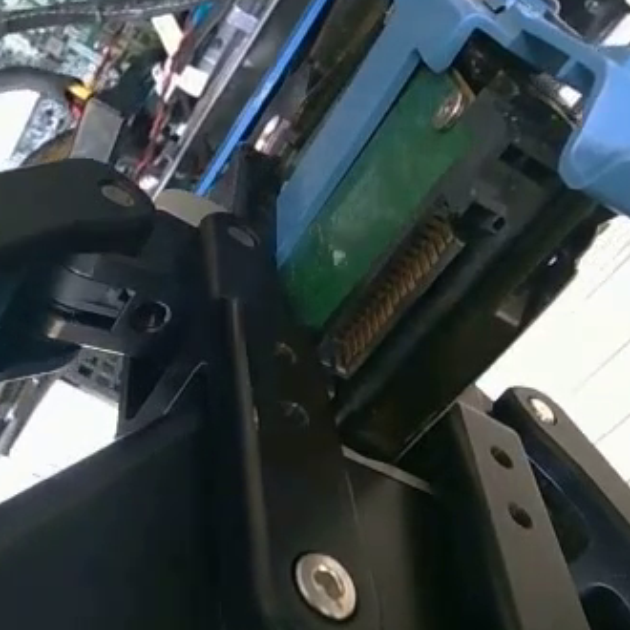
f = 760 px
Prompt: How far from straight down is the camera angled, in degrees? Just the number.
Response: 36

